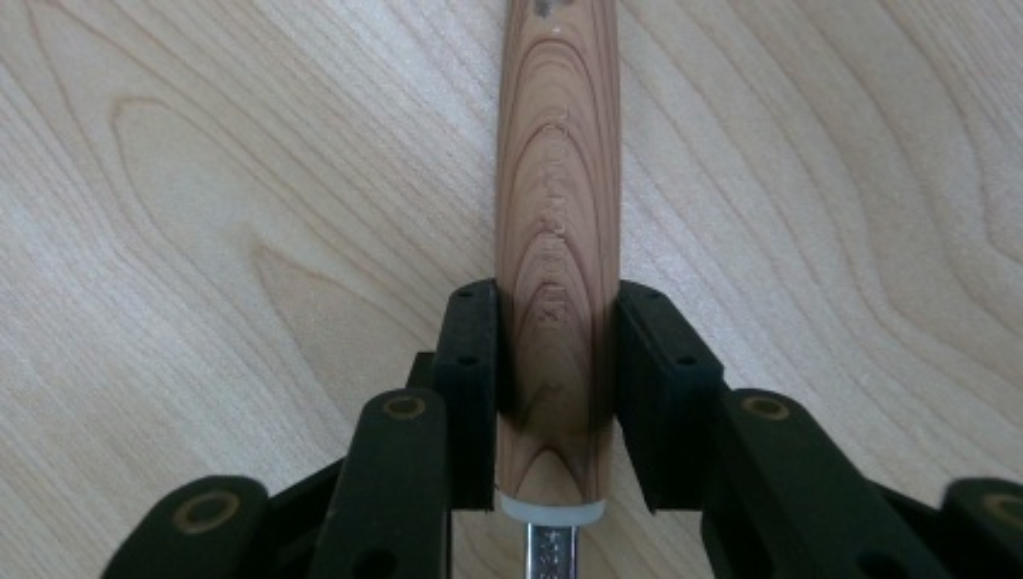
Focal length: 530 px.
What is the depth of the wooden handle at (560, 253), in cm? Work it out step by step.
Real size ≈ 2.1 cm
Edge pixels: (498, 253), (618, 253)
Size in pixels = 618 - 498 = 120 px
Depth = focal length × real size / size in pixels = 530 × 2.1 / 120 = 9.3 cm
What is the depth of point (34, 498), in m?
0.12
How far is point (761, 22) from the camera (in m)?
0.11
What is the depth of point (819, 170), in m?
0.11
